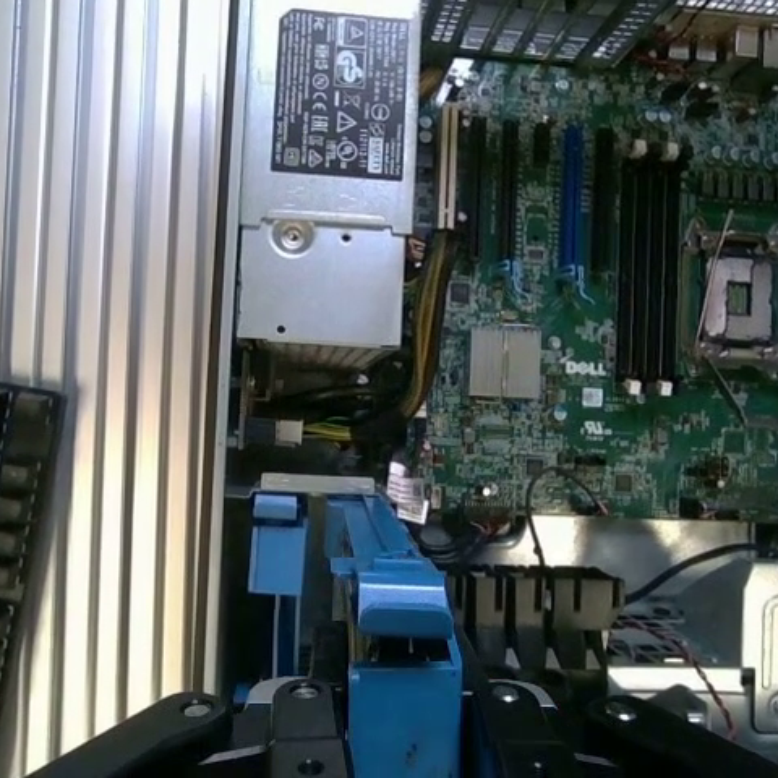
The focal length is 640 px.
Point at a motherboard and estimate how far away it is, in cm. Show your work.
Location: (652, 316)
Endpoints: (636, 517), (639, 66)
Size in the image = sqrt((639 - 636)**2 + (517 - 66)**2) = 451 px
True size ~ 28.6 cm
Depth = focal length * true size / size in the image = 640 * 28.6 / 451 = 40.6 cm
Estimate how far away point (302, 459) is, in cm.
31.2
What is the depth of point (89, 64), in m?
0.402
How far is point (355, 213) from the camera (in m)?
0.241
